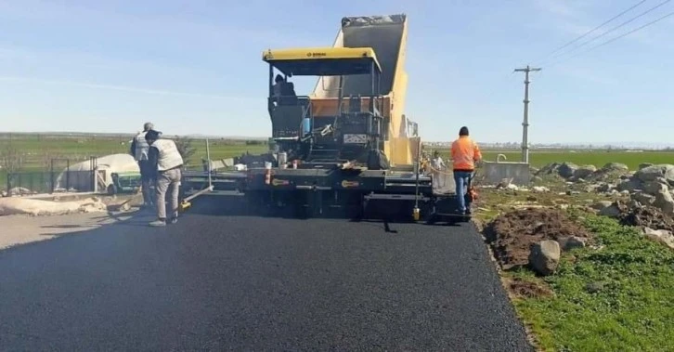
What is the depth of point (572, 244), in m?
7.688
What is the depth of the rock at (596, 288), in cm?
570.7
